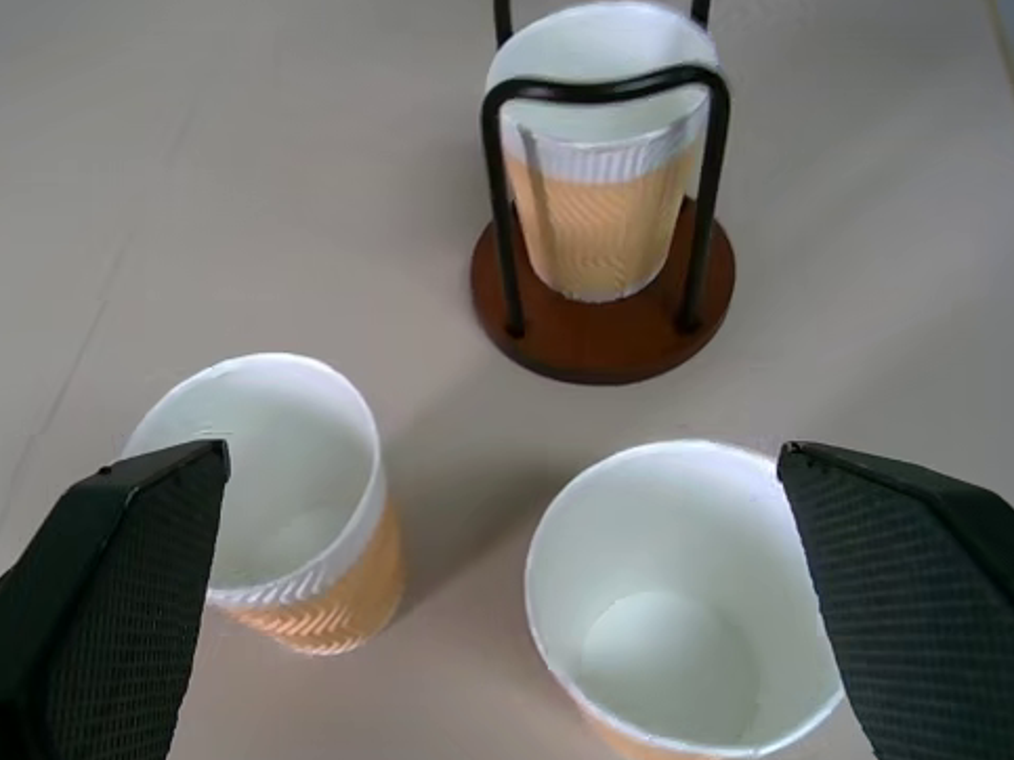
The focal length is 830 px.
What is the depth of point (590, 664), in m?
0.257
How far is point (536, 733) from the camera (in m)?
0.258
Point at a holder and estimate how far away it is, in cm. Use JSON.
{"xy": [630, 339], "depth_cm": 31.6}
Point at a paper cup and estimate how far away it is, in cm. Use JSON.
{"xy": [309, 567], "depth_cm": 20.0}
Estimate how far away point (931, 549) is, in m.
0.074
